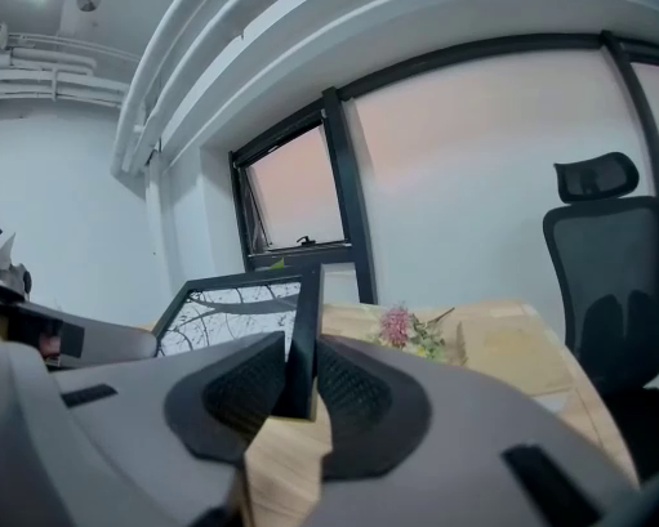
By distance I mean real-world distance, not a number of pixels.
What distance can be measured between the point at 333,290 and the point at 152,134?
5.556 feet

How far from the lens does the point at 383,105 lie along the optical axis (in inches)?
31.37

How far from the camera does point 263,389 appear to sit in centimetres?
8.7

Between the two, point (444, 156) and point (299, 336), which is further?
point (444, 156)

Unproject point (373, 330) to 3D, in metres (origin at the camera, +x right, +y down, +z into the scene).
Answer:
(0.099, 0.152, 0.433)

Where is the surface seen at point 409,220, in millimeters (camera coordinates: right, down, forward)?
(384, -197, 891)

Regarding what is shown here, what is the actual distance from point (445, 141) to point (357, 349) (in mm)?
1004

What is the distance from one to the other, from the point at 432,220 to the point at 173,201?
2044mm

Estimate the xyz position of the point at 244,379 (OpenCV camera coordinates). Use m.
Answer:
(-0.035, 0.050, 0.073)

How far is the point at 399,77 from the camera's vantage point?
69.9cm

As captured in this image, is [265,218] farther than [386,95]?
Yes

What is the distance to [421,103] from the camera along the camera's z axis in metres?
0.718

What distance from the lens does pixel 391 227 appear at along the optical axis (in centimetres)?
93.9

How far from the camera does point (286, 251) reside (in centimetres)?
123.0

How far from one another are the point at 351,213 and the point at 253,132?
0.892m

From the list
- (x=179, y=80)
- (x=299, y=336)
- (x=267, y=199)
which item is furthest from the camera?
(x=267, y=199)

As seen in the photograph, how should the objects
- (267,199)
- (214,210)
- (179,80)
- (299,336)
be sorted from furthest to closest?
(267,199) > (214,210) > (179,80) > (299,336)

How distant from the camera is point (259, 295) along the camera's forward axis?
142 millimetres

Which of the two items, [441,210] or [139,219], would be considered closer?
[441,210]

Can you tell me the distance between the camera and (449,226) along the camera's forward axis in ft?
2.664

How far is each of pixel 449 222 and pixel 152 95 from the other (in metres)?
2.799

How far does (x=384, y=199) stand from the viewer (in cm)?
92.2

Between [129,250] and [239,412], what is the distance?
86.74 inches
